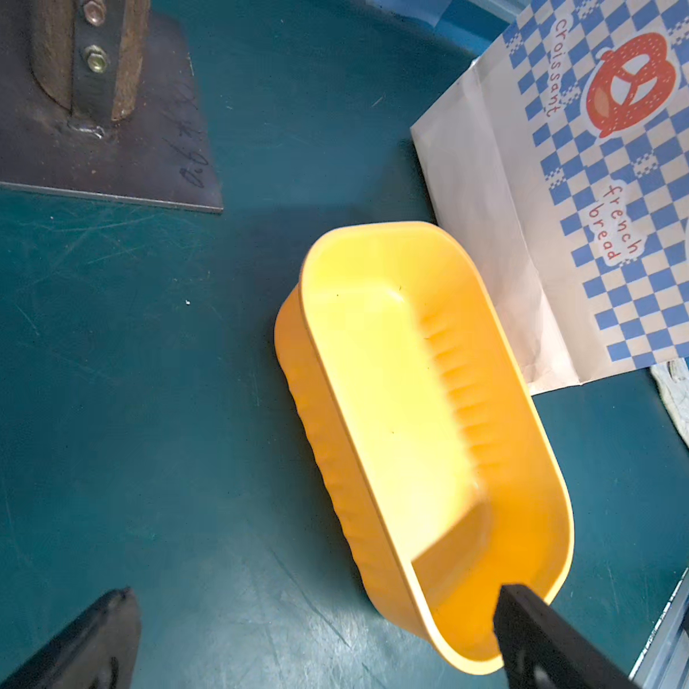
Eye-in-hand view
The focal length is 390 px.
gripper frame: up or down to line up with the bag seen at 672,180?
up

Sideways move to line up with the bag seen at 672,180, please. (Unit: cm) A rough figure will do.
right 23 centimetres

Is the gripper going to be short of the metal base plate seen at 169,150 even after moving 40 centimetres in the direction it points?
no

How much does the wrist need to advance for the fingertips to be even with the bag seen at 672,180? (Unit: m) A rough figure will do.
0.21 metres

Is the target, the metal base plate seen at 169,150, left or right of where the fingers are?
left

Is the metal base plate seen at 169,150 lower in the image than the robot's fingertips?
no

